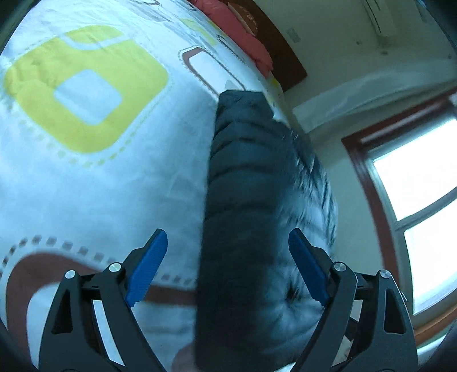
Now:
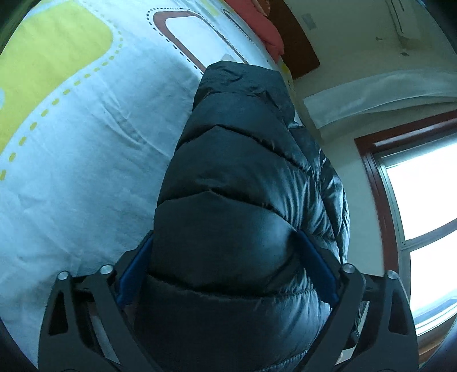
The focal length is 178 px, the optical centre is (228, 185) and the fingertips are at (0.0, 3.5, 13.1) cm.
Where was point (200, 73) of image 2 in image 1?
[217, 99]
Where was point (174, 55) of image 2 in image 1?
[200, 86]
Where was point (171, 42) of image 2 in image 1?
[197, 77]
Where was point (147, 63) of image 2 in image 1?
[189, 91]
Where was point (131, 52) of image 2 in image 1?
[181, 84]
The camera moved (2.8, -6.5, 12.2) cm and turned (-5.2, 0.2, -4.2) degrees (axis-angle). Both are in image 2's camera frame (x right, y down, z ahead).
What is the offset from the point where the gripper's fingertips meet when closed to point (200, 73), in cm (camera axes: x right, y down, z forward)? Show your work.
Match in image 1: (217, 99)
Lens distortion: too large to triangulate
Estimated depth ≈ 21.0 cm
Right of the camera ≈ -3.8 cm
Down from the camera ≈ -15.6 cm
From the fingertips = (right, down, depth) - fingertips = (-3.8, -15.6, 21.0) - (0.0, 3.5, 13.1) = (-3.8, -19.1, 7.9) cm
Between the fingers? no
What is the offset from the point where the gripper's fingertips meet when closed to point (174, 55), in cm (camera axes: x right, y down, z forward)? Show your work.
Match in image 1: (200, 86)
Lens distortion: too large to triangulate
Estimated depth ≈ 17.2 cm
Right of the camera ≈ -6.8 cm
Down from the camera ≈ -16.5 cm
From the fingertips = (right, down, depth) - fingertips = (-6.8, -16.5, 17.2) - (0.0, 3.5, 13.1) = (-6.8, -20.0, 4.1) cm
Between the fingers? no
